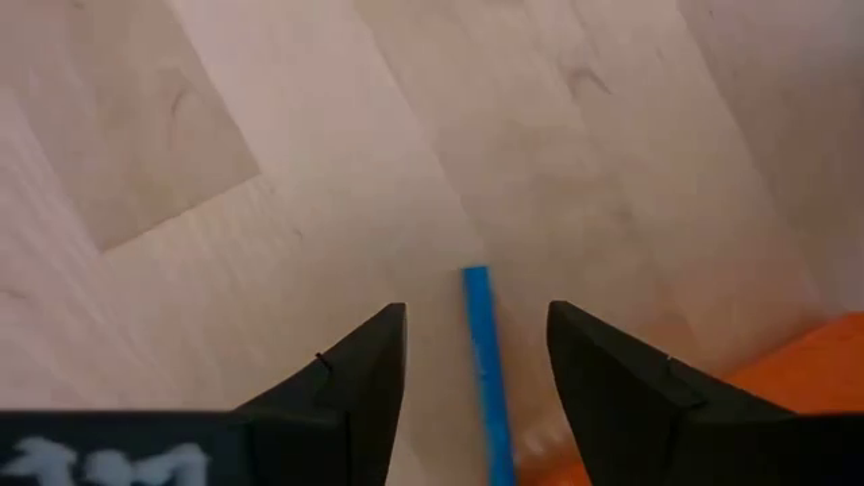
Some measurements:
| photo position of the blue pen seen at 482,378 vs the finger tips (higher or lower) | Lower. |
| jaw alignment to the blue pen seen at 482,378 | 0.4cm right, 2.9cm down. |
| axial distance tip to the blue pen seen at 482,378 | 1.3cm. |
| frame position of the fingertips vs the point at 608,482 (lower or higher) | Higher. |
